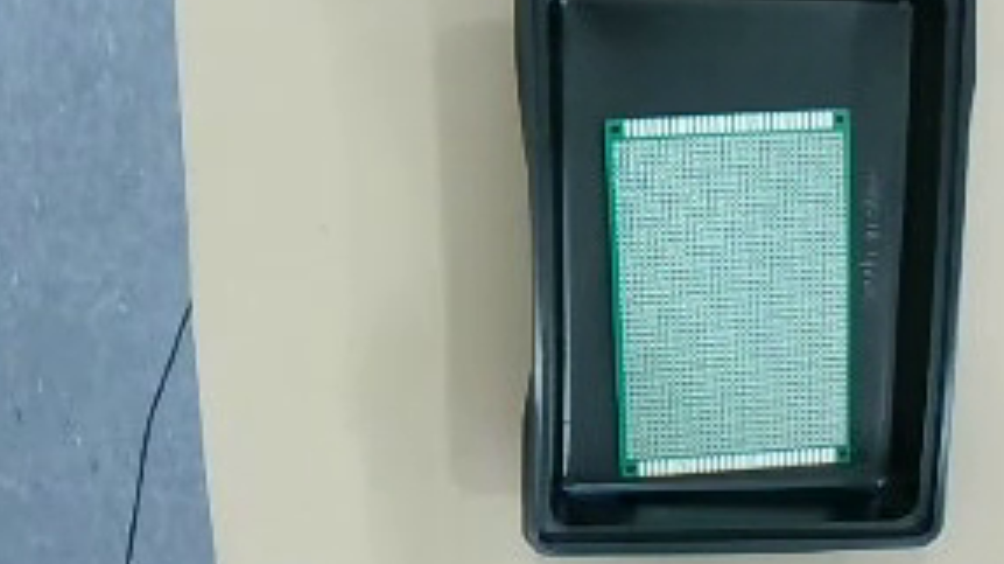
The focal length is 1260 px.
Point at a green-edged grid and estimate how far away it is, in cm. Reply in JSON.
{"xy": [732, 299], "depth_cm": 40.6}
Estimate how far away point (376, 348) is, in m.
0.414
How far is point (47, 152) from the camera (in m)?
1.234
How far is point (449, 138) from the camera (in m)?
0.395
